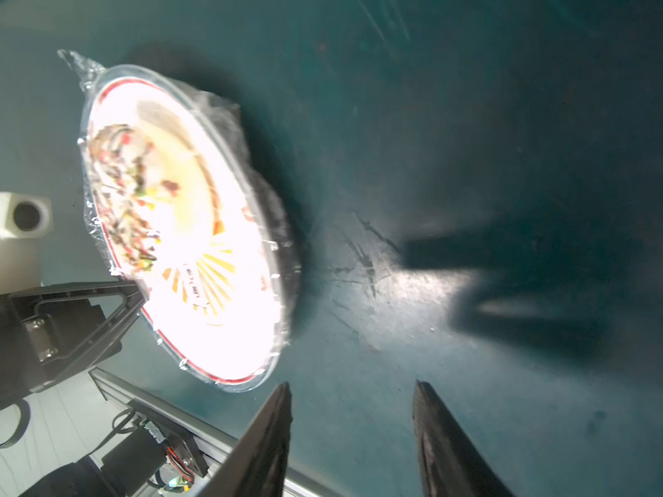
Between the point at (369, 303) and the point at (115, 191), the nearer to the camera turns out to be the point at (369, 303).
From the viewpoint of this photo, the point at (202, 201) is 5.4 inches away.
The point at (369, 303) and the point at (429, 100) sit about 3.2 inches from each other.
The extra depth of the point at (18, 133) over the point at (655, 436) is 8.8 inches.
The distance from the camera to the point at (429, 100) is 3.5 inches.
Measured from the camera, the point at (532, 297) is 3.6 inches away.
